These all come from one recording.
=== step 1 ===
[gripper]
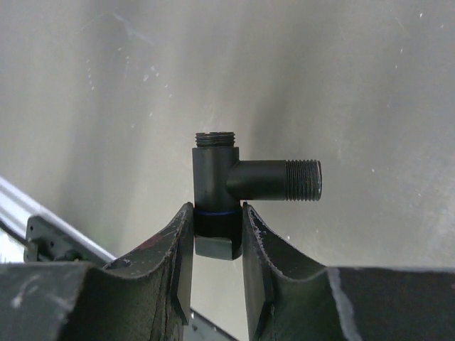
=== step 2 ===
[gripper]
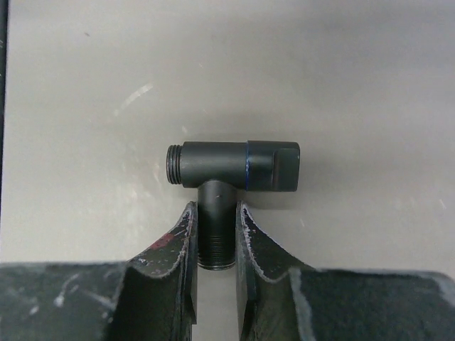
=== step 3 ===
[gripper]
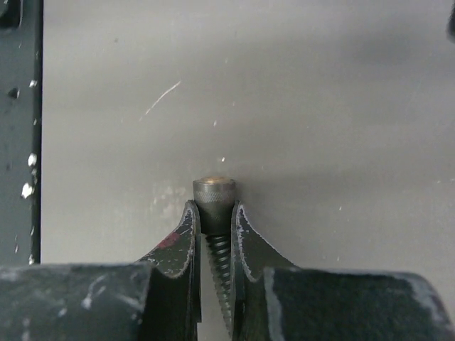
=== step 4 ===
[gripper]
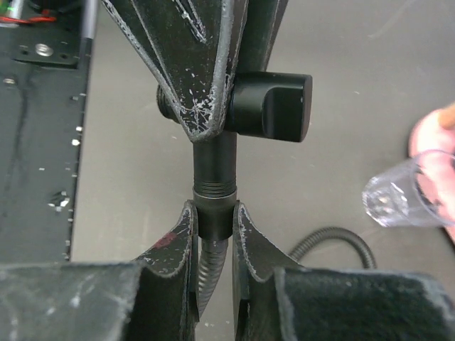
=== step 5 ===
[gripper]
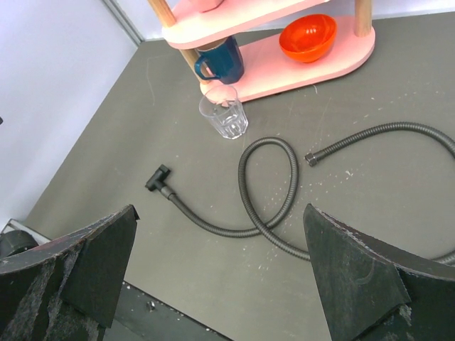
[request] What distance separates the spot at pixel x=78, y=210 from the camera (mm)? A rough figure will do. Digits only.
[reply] 697
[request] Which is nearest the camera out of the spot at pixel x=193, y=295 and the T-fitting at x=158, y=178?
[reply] spot at pixel x=193, y=295
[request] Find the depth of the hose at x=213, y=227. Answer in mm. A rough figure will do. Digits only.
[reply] 518
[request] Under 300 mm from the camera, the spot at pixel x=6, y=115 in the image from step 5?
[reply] Nope.
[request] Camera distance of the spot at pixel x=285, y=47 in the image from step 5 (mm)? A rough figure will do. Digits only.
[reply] 568
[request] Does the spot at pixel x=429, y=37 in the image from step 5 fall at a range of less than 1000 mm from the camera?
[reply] Yep.
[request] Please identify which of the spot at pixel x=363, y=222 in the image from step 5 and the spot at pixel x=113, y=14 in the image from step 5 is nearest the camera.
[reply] spot at pixel x=363, y=222 in the image from step 5
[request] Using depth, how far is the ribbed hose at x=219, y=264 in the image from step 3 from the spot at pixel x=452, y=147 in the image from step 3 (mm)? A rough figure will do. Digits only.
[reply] 152
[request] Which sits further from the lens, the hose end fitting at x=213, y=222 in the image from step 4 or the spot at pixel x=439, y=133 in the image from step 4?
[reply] spot at pixel x=439, y=133 in the image from step 4
